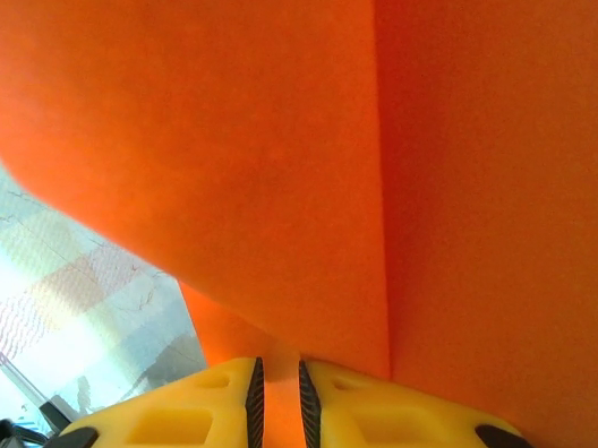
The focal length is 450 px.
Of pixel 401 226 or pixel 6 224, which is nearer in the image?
pixel 401 226

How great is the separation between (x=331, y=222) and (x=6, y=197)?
0.524 ft

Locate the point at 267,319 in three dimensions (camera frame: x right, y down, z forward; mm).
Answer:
(-6, 19, 87)

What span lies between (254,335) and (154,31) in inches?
2.52

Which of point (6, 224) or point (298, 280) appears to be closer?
point (298, 280)

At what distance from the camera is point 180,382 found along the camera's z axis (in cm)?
7.7

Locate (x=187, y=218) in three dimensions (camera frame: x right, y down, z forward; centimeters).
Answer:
(-2.1, -0.1, 8.4)

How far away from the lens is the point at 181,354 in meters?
0.134

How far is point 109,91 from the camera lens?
77mm

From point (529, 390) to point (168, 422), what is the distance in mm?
53

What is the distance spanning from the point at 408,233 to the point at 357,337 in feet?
0.078

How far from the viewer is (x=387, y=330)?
7.4 centimetres

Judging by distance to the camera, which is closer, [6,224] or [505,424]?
[505,424]

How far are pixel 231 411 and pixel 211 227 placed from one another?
0.032 m

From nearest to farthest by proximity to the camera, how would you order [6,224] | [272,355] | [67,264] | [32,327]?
[272,355] → [67,264] → [6,224] → [32,327]

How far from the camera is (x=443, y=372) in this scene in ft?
0.231

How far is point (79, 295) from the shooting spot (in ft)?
0.570

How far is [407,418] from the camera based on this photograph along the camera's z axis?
0.231 ft

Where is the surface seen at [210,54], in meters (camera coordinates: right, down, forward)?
(-0.014, -0.026, 0.067)

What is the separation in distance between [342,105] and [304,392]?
0.054 meters

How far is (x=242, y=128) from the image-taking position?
0.071 m

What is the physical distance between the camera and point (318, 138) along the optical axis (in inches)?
2.58

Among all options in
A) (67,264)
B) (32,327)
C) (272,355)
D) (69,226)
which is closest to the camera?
(272,355)
